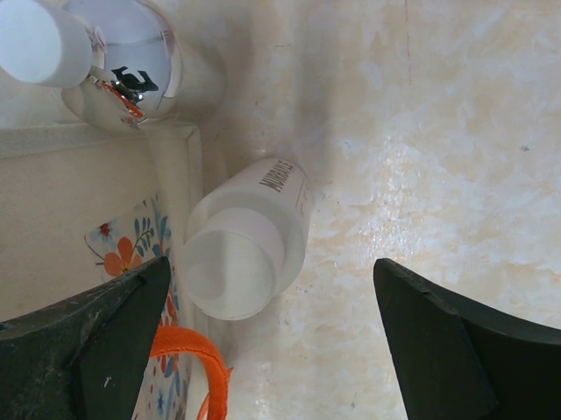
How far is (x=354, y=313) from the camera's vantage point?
0.327m

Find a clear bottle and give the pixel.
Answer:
(131,74)

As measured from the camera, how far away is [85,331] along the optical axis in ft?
0.273

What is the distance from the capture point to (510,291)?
0.995 feet

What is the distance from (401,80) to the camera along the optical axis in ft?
0.873

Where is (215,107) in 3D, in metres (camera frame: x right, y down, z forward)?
(-0.053, -0.086, 0.278)

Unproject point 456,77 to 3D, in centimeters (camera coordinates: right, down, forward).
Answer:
(13.5, -10.4, 26.1)

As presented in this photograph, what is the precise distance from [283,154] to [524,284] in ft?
0.793

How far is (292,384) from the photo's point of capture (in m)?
0.360

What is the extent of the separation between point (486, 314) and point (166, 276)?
11.6cm

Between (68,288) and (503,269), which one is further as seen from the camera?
(503,269)

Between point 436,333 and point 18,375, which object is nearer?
point 18,375

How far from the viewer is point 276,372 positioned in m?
0.358

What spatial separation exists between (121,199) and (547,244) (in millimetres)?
337

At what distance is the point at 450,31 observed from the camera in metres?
0.253

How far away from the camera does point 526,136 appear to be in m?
0.267

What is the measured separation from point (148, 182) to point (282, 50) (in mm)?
147

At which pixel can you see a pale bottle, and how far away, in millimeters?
(248, 249), 154 millimeters

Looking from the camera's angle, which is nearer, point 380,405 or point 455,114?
point 455,114
